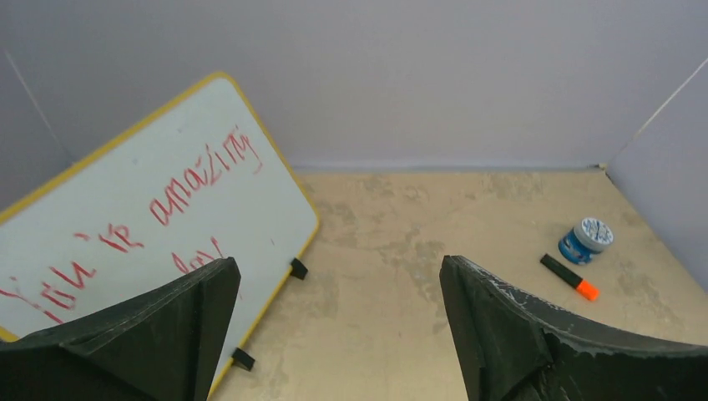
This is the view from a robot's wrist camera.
Check whether the distance from the camera to the whiteboard at (125, 217) exceeds 20 cm. Write 1 for yes and 0 for no.
1
What's farther from the viewpoint: point (430, 43) or point (590, 101)?
point (590, 101)
Is point (86, 42) more than 100 cm from where the picture was taken? Write 1 for yes and 0 for no.
0
For this image, determine the depth of point (196, 110). [centimetres] Just the number.
42.5
